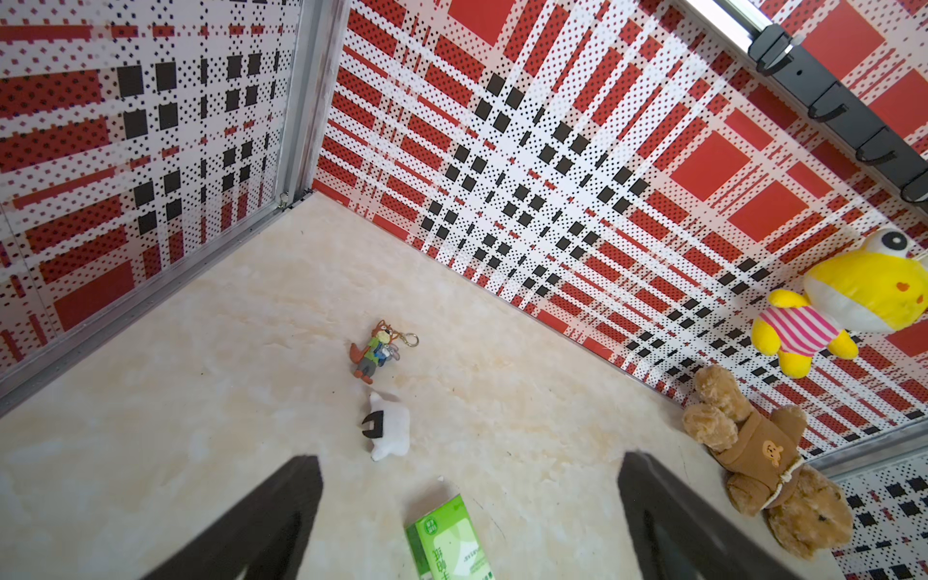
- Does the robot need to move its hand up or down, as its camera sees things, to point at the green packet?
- Down, toward the green packet.
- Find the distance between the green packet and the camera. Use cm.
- Somewhere near 28.0 cm.
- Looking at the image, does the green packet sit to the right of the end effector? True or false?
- false
